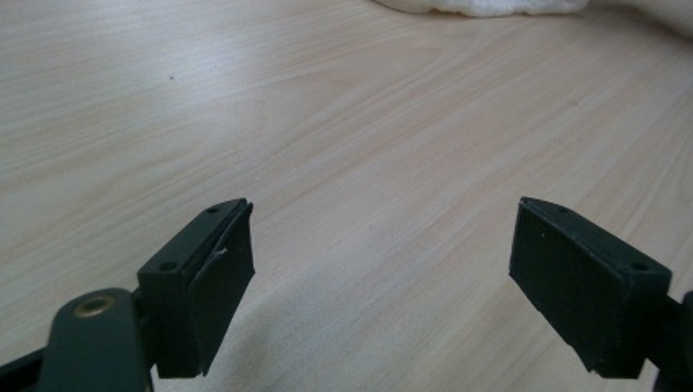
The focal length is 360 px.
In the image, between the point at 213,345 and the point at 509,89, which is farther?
the point at 509,89

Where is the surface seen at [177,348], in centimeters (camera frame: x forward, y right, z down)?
(6.6, -3.2, 2.9)

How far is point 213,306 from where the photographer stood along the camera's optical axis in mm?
73

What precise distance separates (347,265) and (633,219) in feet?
0.495

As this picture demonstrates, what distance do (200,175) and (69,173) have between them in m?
0.053

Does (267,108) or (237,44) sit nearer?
(267,108)

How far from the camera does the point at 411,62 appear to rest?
0.233 meters

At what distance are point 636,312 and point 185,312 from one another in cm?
8.1

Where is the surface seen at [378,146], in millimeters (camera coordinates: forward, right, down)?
(184, 17, -26)

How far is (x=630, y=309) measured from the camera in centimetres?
6.3

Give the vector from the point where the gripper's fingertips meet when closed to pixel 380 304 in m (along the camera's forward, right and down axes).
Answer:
(0.023, 0.003, 0.035)

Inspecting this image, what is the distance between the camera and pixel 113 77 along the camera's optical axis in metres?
0.186

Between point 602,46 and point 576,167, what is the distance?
160mm

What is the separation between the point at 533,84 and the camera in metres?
0.238

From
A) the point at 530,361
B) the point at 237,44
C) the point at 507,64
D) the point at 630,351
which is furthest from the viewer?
the point at 507,64

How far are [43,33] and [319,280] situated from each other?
0.211 m

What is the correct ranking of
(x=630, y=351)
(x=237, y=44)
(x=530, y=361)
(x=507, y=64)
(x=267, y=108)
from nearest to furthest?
(x=630, y=351)
(x=530, y=361)
(x=267, y=108)
(x=237, y=44)
(x=507, y=64)

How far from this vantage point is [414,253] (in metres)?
0.150

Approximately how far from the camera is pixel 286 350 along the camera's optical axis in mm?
122

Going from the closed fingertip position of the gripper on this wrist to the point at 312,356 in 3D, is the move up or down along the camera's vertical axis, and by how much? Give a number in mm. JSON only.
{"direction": "down", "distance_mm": 49}

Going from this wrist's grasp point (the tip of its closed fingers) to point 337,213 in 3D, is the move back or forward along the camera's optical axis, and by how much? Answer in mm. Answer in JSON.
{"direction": "forward", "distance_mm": 45}

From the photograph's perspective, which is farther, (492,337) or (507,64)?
(507,64)

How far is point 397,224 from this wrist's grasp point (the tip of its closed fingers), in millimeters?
48

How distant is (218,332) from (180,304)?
16 mm

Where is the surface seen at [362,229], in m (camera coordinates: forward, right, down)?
(0.154, 0.007, 0.015)

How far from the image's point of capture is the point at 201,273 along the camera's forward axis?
0.068m

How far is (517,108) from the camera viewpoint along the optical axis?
8.65 inches
